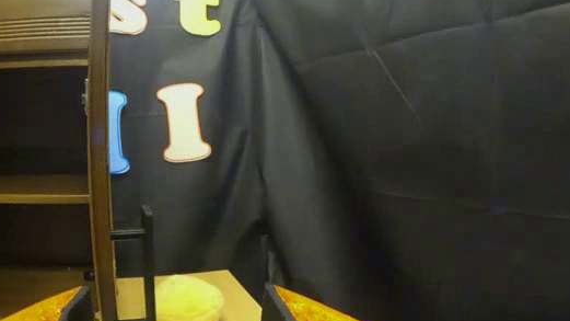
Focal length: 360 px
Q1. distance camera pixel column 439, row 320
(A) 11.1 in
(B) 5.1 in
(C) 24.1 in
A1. C

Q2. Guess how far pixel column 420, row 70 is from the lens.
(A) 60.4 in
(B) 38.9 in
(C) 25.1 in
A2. C

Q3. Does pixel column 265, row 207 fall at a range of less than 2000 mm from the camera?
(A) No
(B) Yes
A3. B

